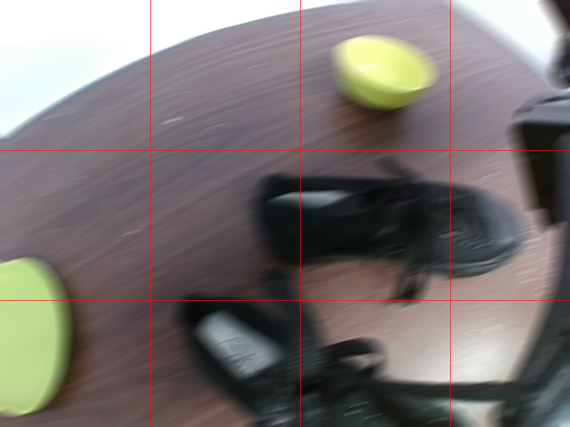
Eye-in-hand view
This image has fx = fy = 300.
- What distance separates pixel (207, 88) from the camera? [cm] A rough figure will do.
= 34
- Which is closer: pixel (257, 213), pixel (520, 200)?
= pixel (257, 213)
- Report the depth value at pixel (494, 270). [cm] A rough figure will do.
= 25
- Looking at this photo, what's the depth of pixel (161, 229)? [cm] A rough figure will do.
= 25
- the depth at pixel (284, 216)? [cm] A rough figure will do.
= 20
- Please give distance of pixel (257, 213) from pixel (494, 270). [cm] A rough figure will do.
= 23
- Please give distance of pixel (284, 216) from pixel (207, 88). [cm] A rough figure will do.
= 24
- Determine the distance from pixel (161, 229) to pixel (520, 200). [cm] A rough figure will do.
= 39
